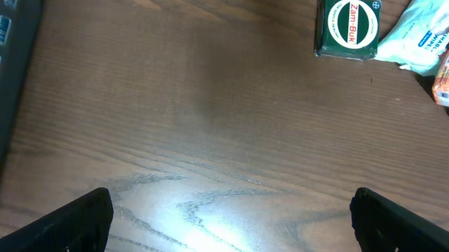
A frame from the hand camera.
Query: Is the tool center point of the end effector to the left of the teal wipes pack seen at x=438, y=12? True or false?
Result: True.
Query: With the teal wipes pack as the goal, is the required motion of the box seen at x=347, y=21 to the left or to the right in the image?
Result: Right.
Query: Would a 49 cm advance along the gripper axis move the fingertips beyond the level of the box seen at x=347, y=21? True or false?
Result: True.
